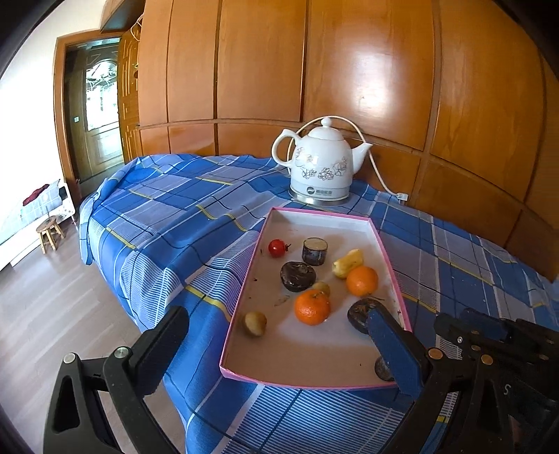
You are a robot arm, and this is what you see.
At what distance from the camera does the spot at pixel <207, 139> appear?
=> About 0.808 metres.
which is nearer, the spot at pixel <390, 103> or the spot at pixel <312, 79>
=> I'd say the spot at pixel <390, 103>.
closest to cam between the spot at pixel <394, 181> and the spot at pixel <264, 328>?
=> The spot at pixel <264, 328> is nearer the lens.
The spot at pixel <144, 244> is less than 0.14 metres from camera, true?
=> No.
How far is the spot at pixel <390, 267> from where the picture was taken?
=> Estimated at 0.261 metres.
